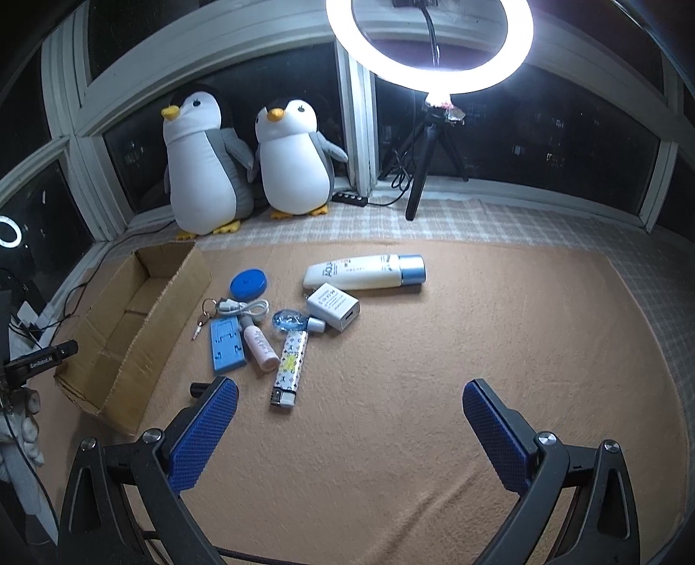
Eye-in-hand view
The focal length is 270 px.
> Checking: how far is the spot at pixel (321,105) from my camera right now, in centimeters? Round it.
It's 40 cm away.
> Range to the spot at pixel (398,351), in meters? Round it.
0.26 m or so.
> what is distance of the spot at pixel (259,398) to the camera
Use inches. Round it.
Looks like 9 in.
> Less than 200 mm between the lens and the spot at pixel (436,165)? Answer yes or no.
no
